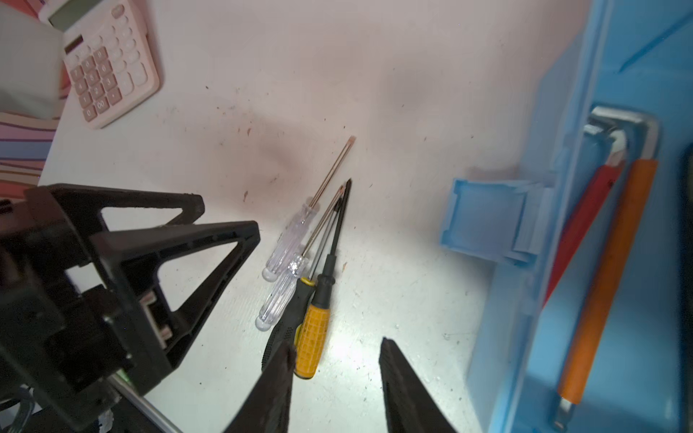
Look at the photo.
[INFO] greater camera distance (the spot at pixel (273, 279), the spot at pixel (483, 227)): The spot at pixel (273, 279).
[INFO] camera-to-spot at pixel (616, 64) distance: 6.8 inches.
[INFO] the spot at pixel (261, 218) range from camera: 9.6 inches.
